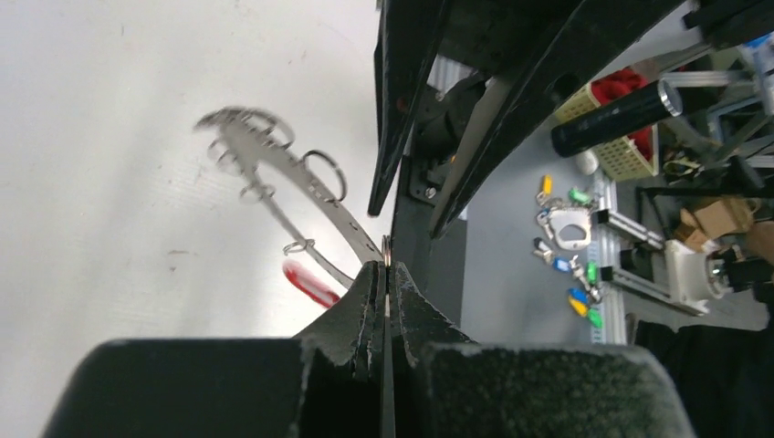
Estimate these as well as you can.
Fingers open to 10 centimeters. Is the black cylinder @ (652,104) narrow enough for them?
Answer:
yes
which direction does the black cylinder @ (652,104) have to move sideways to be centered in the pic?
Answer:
left
